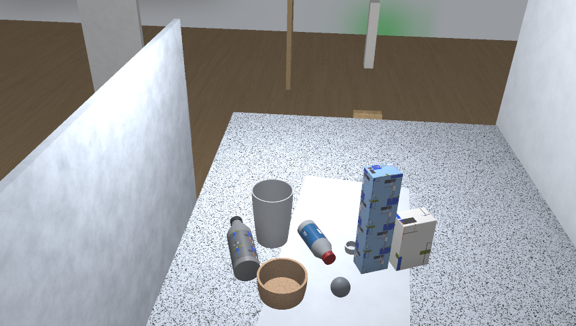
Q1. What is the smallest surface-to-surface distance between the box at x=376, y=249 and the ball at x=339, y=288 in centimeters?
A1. 6.1 cm.

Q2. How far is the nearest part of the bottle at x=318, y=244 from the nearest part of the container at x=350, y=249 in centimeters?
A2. 3.6 cm.

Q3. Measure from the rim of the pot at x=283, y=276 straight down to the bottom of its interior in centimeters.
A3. 4.9 cm.

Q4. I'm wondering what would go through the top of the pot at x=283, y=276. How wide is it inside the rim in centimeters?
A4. 9.8 cm.

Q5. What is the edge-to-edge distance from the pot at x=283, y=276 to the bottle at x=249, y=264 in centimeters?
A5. 0.9 cm.

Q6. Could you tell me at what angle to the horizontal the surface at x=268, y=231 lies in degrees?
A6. 85°.

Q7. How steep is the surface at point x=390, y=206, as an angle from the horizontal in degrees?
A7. 90°.

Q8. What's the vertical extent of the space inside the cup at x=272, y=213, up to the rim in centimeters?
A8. 13.6 cm.

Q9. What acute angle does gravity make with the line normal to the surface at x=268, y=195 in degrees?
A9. 87°.

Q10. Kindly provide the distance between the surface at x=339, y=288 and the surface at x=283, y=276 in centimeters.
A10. 13.7 cm.

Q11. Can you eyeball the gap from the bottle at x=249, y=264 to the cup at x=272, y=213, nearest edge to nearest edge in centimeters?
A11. 1.1 cm.

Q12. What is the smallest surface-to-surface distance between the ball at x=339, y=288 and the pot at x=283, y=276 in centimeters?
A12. 5.1 cm.

